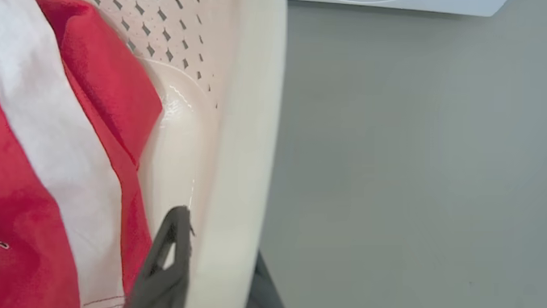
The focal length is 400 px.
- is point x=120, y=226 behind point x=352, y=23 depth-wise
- No
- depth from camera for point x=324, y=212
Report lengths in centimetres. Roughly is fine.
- About 32 cm
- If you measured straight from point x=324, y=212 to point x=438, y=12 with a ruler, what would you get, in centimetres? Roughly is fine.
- About 19 cm
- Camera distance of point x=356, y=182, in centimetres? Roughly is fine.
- About 33 cm
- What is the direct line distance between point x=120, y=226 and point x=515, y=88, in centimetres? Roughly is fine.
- About 32 cm
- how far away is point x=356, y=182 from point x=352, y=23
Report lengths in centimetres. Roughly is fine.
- About 14 cm
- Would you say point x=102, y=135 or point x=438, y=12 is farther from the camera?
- Point x=438, y=12
